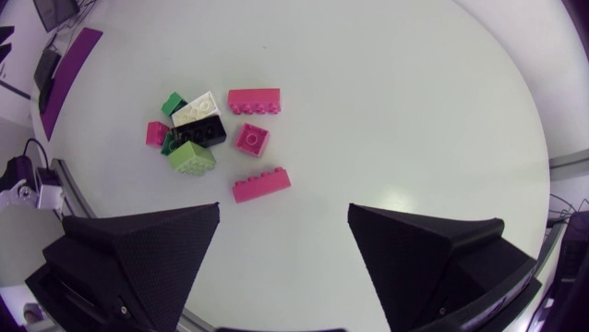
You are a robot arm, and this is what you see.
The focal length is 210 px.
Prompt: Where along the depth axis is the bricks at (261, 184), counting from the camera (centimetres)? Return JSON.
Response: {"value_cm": 22.3}

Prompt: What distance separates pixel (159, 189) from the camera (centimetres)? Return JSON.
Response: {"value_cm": 25.4}

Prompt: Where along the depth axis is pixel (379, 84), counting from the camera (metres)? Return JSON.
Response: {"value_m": 0.269}

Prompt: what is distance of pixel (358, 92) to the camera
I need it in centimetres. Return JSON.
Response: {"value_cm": 26.8}

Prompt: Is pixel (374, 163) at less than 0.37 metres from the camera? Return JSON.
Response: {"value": true}

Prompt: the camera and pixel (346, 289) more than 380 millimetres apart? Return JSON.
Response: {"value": false}

